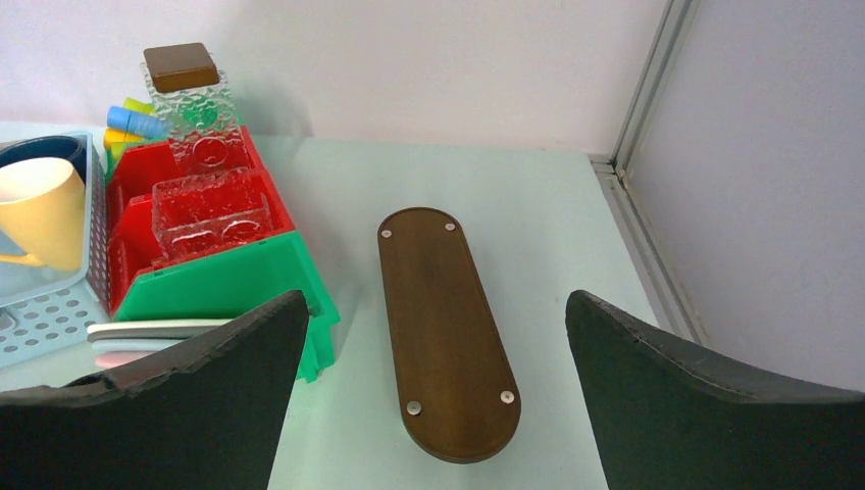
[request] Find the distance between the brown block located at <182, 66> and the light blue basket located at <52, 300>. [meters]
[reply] 0.254
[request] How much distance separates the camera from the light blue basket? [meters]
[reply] 0.378
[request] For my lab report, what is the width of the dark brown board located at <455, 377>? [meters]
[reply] 0.102
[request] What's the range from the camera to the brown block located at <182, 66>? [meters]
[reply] 0.450
